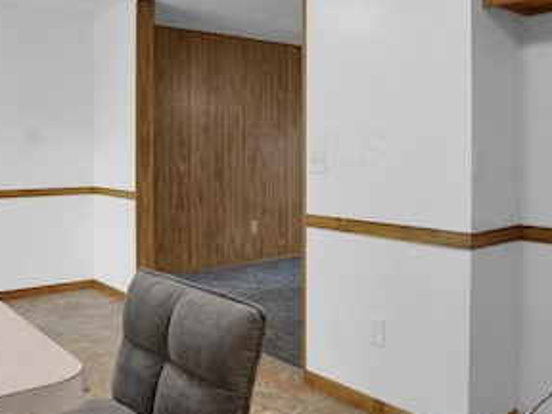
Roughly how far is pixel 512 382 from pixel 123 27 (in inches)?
138

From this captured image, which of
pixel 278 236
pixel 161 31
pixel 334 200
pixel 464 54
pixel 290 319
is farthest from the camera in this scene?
pixel 278 236

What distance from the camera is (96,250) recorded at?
4.92 metres

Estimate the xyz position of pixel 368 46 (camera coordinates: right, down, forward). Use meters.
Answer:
(0.41, -0.71, 2.53)

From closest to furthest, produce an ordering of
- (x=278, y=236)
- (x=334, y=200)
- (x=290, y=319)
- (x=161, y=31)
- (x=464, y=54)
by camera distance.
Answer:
(x=464, y=54) < (x=334, y=200) < (x=290, y=319) < (x=161, y=31) < (x=278, y=236)

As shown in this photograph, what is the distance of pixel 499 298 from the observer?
2.44m

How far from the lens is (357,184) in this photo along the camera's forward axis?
2.65m

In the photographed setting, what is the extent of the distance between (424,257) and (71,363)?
178 cm

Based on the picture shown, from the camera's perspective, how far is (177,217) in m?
5.33

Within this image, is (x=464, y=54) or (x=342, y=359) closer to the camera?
(x=464, y=54)

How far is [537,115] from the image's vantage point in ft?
8.01

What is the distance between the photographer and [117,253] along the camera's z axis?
15.1 ft

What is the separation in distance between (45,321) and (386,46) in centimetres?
296

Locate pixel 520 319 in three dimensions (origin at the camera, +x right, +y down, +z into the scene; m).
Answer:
(1.03, 0.46, 2.56)

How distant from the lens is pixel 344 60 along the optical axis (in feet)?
8.69

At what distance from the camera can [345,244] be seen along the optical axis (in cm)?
274

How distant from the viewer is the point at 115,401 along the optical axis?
151 centimetres

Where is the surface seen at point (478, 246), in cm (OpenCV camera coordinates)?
(77, 14, 229)

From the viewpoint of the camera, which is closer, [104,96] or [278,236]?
[104,96]

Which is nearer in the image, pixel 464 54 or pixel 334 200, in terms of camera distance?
pixel 464 54

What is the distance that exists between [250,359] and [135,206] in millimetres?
3251

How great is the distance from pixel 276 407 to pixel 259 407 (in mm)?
79

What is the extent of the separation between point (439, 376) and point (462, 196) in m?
0.72
